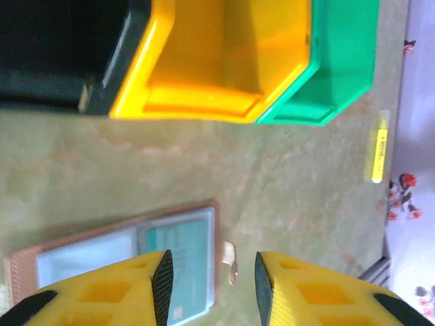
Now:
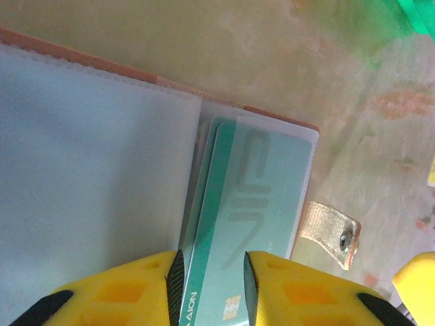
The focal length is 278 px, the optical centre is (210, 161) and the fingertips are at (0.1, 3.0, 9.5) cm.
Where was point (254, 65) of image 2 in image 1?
[165, 189]
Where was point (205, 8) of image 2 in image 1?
[129, 181]
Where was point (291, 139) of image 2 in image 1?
[194, 220]
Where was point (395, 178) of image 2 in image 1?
[311, 196]
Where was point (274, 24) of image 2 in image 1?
[172, 165]
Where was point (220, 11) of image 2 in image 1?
[138, 177]
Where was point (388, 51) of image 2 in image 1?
[271, 127]
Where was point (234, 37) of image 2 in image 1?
[149, 184]
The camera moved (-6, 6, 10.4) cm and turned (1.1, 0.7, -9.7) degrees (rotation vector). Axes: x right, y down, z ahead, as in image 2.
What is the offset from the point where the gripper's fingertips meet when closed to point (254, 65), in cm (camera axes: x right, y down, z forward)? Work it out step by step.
Match in image 1: (165, 189)
Lens distortion: small
With the camera's turn undone = (165, 189) rotated by (-1.1, -0.7, 9.7) degrees = (157, 186)
Disparity in y = 186 - 65 = 121 px
Pixels from centre = 186 - 161 = 25 px
Depth = (focal length * move down - pixels from centre * move ahead) / disparity = (278 * 6 - 25 * 10.4) / 121 = (1668 - 260) / 121 = 1408 / 121 = 11.6 cm
Right of the camera = (x - centre x) * depth / focal length = (254 - 210) * 11.6 / 278 = 1.8 cm
Down from the camera = (y - centre y) * depth / focal length = (65 - 161) * 11.6 / 278 = -4.0 cm
From the fingertips = (right, down, depth) - fingertips = (1.8, -4.0, 11.6) - (0.1, 3.0, 9.5) = (1.7, -7.0, 2.1) cm
Is that point where the fingertips would close? no
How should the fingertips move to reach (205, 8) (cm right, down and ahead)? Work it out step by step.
Match in image 1: (129, 181)
Lens distortion: small
With the camera's turn undone = (129, 181) rotated by (-1.1, -0.7, 9.7) degrees = (123, 172)
Disparity in y = 172 - 8 = 164 px
Pixels from centre = 172 - 161 = 11 px
Depth = (focal length * move down - pixels from centre * move ahead) / disparity = (278 * 6 - 11 * 10.4) / 164 = (1668 - 114.4) / 164 = 1553.6 / 164 = 9.5 cm
Right of the camera = (x - centre x) * depth / focal length = (205 - 210) * 9.5 / 278 = -0.2 cm
Down from the camera = (y - centre y) * depth / focal length = (8 - 161) * 9.5 / 278 = -5.2 cm
From the fingertips = (right, down, depth) - fingertips = (-0.2, -5.2, 9.5) - (0.1, 3.0, 9.5) = (-0.3, -8.2, 0.0) cm
Is that point where the fingertips would close? no
